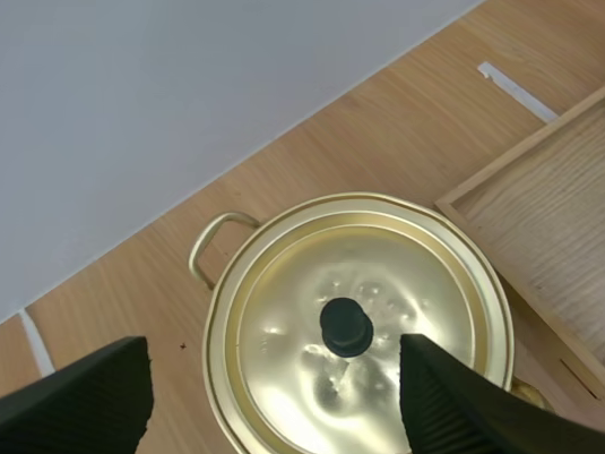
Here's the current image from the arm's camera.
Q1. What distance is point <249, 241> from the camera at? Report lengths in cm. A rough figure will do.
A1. 27

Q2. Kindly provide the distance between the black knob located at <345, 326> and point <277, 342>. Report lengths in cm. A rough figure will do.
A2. 5

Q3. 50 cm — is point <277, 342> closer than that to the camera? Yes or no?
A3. Yes.

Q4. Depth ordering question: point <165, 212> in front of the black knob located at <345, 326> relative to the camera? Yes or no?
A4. No.

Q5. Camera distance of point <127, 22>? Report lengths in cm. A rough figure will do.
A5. 26

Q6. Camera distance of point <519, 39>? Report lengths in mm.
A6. 388

